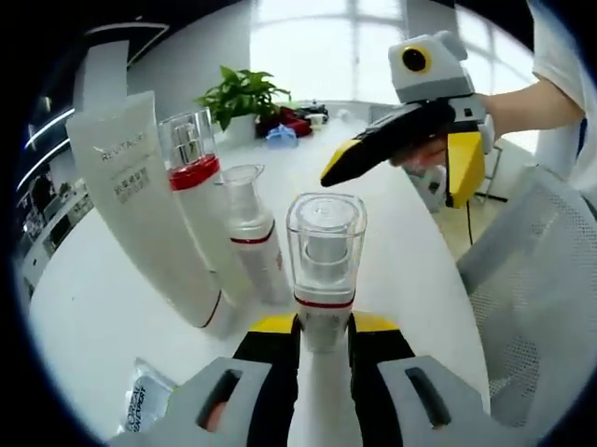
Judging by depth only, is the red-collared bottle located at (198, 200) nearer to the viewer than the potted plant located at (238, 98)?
Yes
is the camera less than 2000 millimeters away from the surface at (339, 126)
Yes
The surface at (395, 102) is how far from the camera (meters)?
1.69 meters
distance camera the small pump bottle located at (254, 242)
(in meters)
0.12 meters
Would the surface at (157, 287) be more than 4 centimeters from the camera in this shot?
Yes
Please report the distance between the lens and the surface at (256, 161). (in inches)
20 inches
